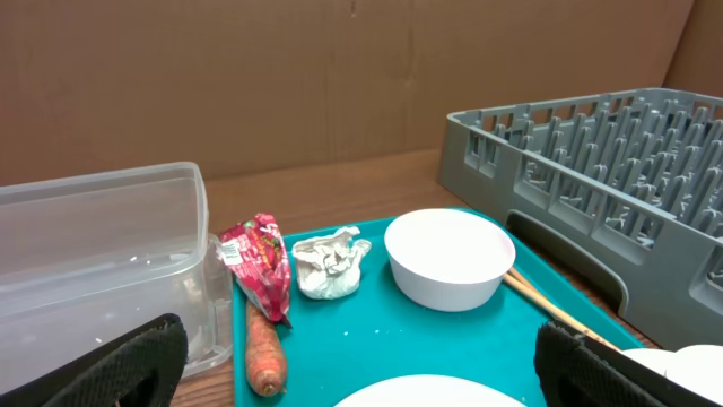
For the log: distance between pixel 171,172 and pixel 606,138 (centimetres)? Around 65.9 cm.
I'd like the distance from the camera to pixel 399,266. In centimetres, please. Around 32.2 cm.
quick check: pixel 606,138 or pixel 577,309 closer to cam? Pixel 577,309.
